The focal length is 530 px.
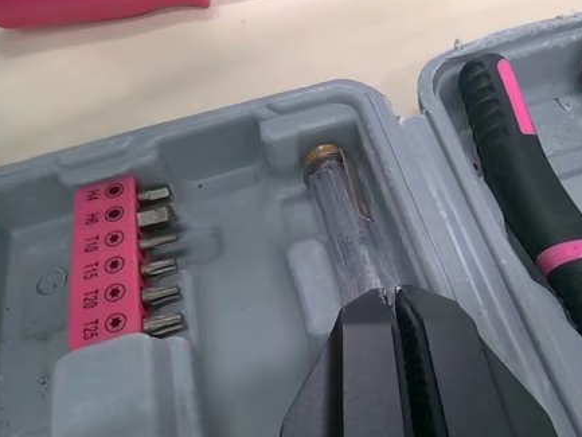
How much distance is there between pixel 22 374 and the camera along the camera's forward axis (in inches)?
5.14

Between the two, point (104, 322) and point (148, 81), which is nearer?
point (104, 322)

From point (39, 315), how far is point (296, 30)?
0.129 m

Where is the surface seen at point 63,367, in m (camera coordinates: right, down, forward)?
(-0.047, 0.031, 0.113)

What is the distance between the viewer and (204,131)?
0.146 meters

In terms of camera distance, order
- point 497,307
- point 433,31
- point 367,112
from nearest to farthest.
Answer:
point 497,307 → point 367,112 → point 433,31

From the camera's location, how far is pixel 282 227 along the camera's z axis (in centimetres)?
13.7

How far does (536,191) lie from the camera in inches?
4.45

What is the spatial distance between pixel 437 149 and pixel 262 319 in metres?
0.059

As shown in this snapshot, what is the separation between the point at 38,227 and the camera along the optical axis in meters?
0.155

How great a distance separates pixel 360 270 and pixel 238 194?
46mm

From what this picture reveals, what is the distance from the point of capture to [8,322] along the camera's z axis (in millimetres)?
140

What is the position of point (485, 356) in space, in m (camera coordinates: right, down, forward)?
(0.028, 0.020, 0.072)

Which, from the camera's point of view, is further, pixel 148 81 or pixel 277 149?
pixel 148 81

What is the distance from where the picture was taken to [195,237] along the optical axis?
142 mm

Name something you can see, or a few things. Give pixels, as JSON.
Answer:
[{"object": "clear-handled screwdriver", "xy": [351, 231]}]

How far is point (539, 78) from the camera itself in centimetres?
14.6

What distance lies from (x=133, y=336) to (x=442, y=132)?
0.284ft
